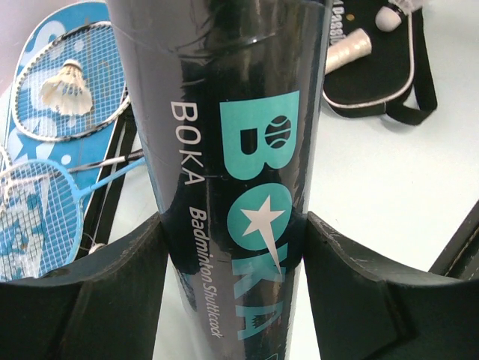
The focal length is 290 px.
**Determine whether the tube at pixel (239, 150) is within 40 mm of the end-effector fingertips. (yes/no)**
no

